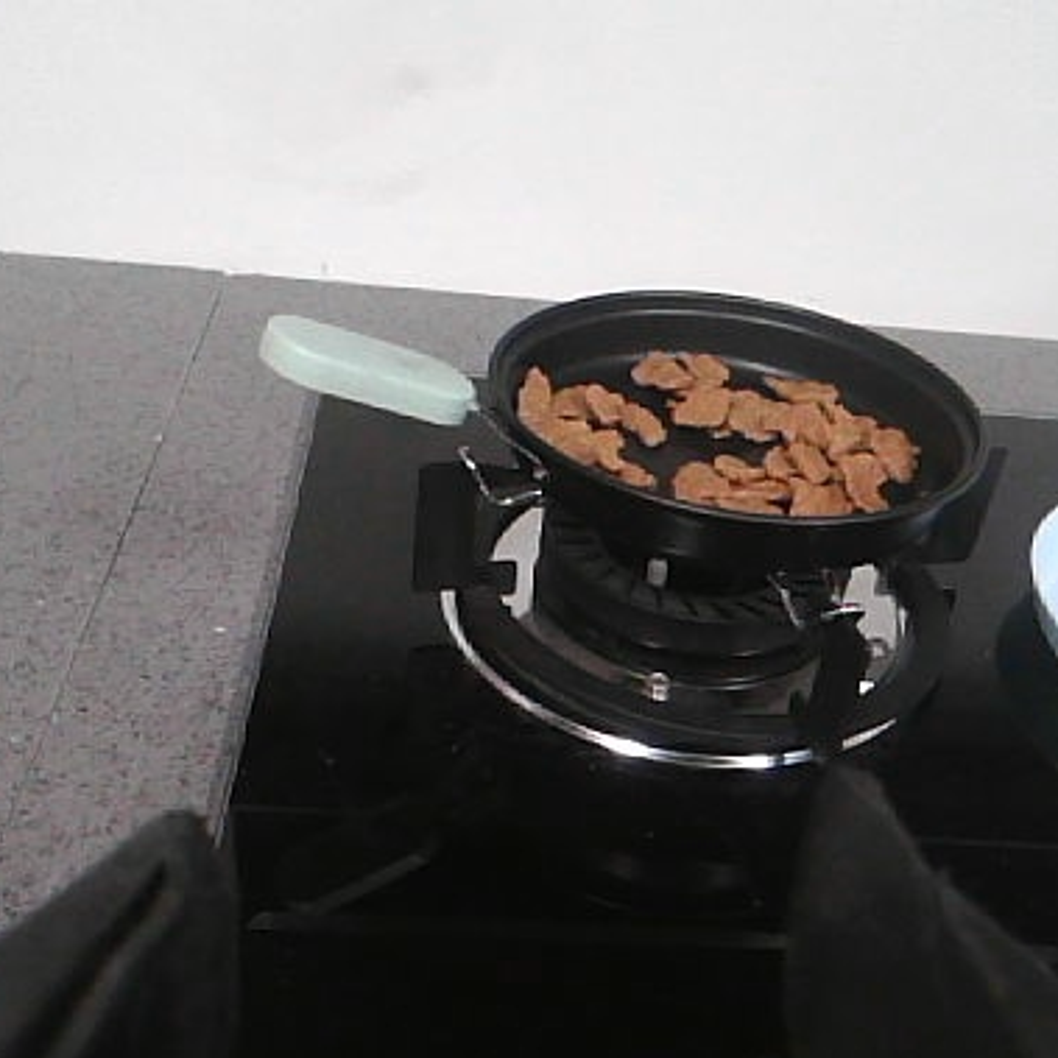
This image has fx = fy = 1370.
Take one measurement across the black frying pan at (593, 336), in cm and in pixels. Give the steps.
Physical size: about 21.5 cm
Edges: (263, 340), (972, 482)
Size in pixels = sqrt((972 - 263)^2 + (482 - 340)^2) = 723 px
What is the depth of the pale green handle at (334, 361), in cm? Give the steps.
Physical size: about 6.2 cm
Edges: (260, 341), (473, 398)
Size in pixels = sqrt((473 - 260)^2 + (398 - 341)^2) = 220 px
Distance from the camera = focal length * physical size / size in pixels = 1370 * 6.2 / 220 = 38.6 cm
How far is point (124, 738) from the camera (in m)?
0.423
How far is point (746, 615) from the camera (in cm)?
44.0
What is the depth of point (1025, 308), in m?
0.734
